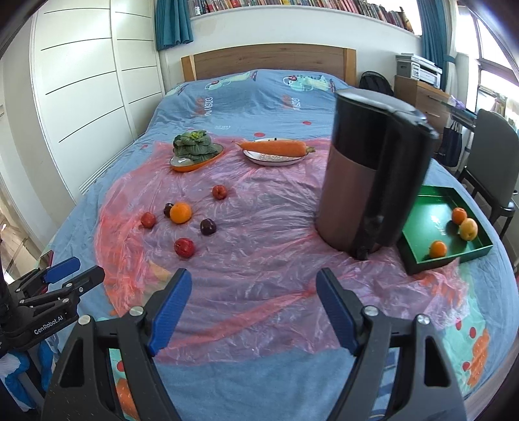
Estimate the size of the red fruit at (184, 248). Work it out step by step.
Real size: about 3.3 cm
Edge pixels: (184, 237), (184, 257)
Size in pixels = 257 - 237 = 20 px
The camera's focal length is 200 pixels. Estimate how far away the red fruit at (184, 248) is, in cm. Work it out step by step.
Depth = focal length * real size / size in pixels = 200 * 3.3 / 20 = 33.0 cm
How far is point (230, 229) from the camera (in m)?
0.355
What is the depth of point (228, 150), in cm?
57.7
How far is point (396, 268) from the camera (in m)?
0.243
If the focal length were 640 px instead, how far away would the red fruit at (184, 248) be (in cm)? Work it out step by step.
Depth = focal length * real size / size in pixels = 640 * 3.3 / 20 = 105.6 cm
